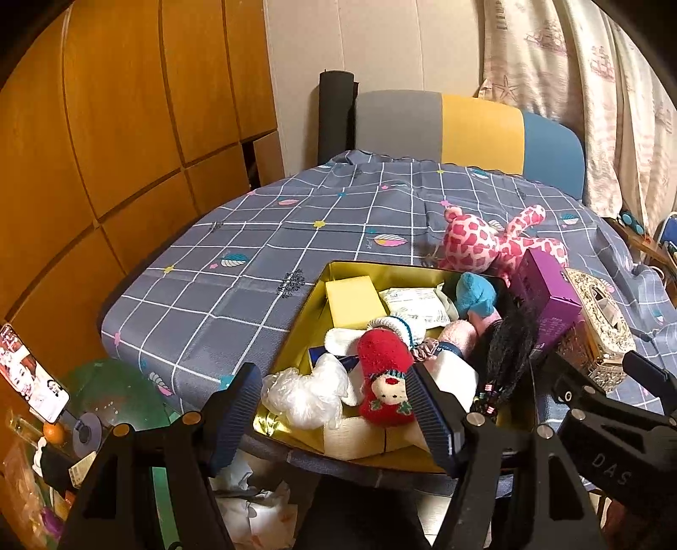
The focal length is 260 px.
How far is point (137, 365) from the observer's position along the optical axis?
1.169 ft

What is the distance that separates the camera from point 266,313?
0.397 m

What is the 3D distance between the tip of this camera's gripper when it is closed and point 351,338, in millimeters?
128

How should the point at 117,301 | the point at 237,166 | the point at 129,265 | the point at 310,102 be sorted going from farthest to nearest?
the point at 310,102, the point at 237,166, the point at 129,265, the point at 117,301

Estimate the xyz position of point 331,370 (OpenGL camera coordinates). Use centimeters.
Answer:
(0.0, -7.0, -23.6)

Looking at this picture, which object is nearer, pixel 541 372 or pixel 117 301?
pixel 541 372

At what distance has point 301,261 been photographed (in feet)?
1.621

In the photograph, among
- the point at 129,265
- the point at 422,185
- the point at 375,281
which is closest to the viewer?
the point at 375,281

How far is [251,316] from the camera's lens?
15.50 inches

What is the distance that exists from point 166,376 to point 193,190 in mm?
742

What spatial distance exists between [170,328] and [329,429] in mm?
330

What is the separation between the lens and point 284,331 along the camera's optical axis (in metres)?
0.367

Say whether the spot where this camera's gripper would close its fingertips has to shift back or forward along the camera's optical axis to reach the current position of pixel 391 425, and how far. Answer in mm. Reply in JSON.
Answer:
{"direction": "forward", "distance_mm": 82}

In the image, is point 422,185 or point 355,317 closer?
point 355,317

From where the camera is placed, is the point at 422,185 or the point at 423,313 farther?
the point at 422,185

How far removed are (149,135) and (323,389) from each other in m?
0.858

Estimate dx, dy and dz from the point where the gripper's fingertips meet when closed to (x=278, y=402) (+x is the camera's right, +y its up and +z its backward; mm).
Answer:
(-49, -64, -91)

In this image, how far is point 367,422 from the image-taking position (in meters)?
0.225

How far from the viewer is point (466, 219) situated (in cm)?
36.8

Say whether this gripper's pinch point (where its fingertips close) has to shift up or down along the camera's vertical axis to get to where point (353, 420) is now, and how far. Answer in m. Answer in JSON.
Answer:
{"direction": "down", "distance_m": 0.082}

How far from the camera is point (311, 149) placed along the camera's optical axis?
1.318 m

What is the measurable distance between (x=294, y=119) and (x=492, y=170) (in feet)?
3.498

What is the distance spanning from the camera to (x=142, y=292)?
471mm

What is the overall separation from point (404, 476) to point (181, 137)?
105.0 cm

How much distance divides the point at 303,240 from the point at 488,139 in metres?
0.920

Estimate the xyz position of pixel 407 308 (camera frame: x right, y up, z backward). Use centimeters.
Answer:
(10.0, -1.7, -33.7)

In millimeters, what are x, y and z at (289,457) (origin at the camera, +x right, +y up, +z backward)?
(-48, -181, -248)
